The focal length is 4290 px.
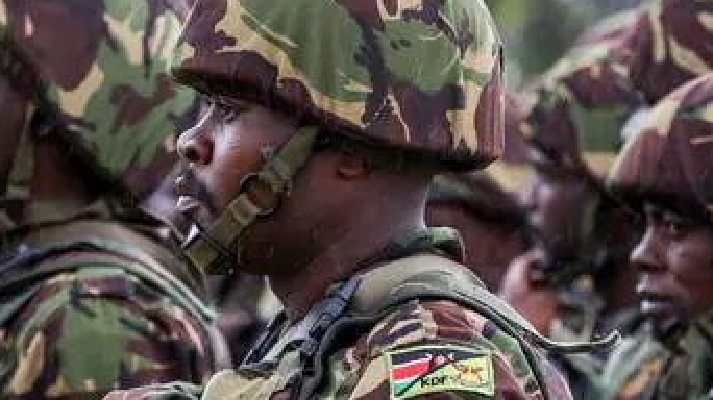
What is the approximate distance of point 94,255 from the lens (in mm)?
9740

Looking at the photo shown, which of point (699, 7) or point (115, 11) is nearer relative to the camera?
point (115, 11)

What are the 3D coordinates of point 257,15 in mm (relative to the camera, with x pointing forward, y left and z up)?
(6770, 156, 291)

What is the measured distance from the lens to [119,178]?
32.2 feet

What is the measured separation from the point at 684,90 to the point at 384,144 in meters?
3.61

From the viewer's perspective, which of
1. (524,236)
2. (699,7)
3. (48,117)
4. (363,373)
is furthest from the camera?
(524,236)

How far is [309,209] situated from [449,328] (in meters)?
0.55

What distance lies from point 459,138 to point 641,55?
264 inches

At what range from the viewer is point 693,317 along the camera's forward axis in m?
9.94

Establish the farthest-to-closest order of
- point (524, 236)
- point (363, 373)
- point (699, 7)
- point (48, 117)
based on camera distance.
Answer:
1. point (524, 236)
2. point (699, 7)
3. point (48, 117)
4. point (363, 373)

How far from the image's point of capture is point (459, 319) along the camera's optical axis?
648cm

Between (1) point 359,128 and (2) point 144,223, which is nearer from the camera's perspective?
(1) point 359,128

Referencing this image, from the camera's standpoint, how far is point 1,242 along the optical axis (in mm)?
10110

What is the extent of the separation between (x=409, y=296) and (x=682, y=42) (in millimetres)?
6657

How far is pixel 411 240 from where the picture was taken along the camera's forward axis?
691cm

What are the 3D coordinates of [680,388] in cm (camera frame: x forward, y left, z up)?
(1151, -87, -51)

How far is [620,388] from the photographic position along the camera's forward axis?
1226 cm

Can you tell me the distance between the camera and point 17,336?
938cm

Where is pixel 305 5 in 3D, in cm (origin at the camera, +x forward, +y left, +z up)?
(674, 8, 31)

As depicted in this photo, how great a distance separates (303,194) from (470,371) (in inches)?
29.1

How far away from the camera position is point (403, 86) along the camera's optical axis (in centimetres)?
669

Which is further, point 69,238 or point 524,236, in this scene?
point 524,236

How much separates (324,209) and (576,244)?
7.65 metres
